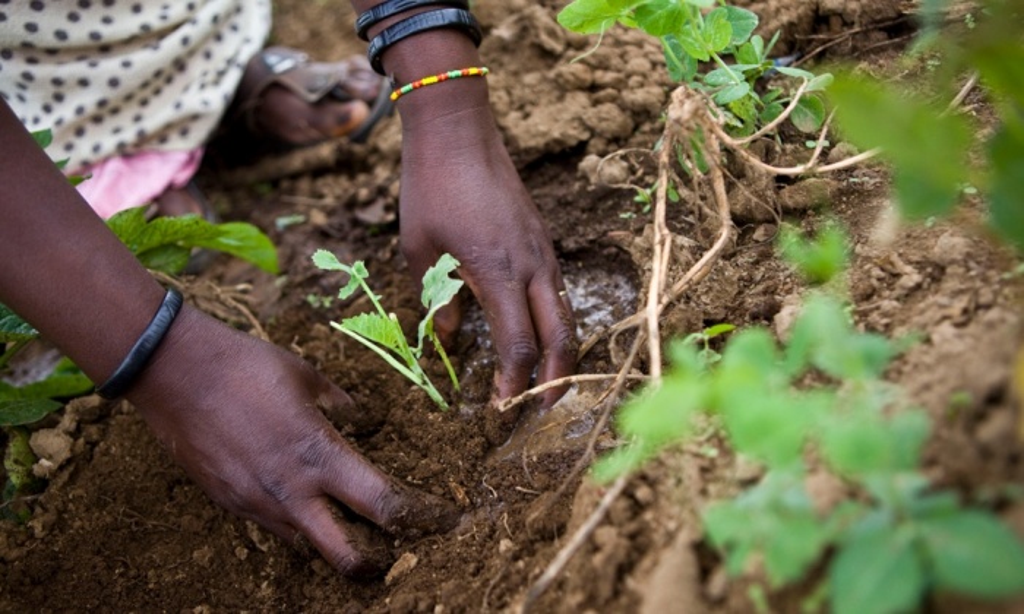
Operator: Need to know if the pink cloth is further from the camera than the black bangle bracelet seen at [422, 27].
[1] Yes [2] No
Robot: [1]
Operator: From the camera, how far is the green sprout seen at [388, 323]?
[1] 68 cm [2] 41 cm [3] 25 cm [4] 15 cm
Robot: [1]
Operator: Let me know the depth of the point at [381, 116].
[1] 60 cm [2] 98 cm
Robot: [2]
Operator: The point at [343, 41] or the red yellow green beaded bracelet seen at [438, 79], which one's closer?
[1] the point at [343, 41] [2] the red yellow green beaded bracelet seen at [438, 79]
Robot: [2]
Operator: In this picture, how far from the camera is the point at [587, 312]?
[1] 298 cm [2] 76 cm [3] 150 cm [4] 38 cm
Robot: [2]
